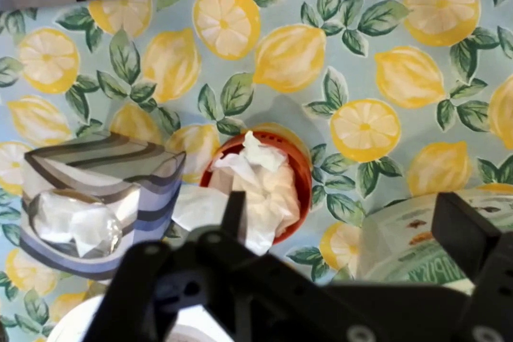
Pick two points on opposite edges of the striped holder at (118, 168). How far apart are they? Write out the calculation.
True size ≈ 16.1 cm
Opposite edges: (75, 273), (112, 133)
Size in pixels = √((112 − 75)² + (273 − 133)²) = 145 px
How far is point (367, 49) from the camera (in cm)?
38.5
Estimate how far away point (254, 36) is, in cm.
39.2
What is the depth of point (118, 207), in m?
0.315
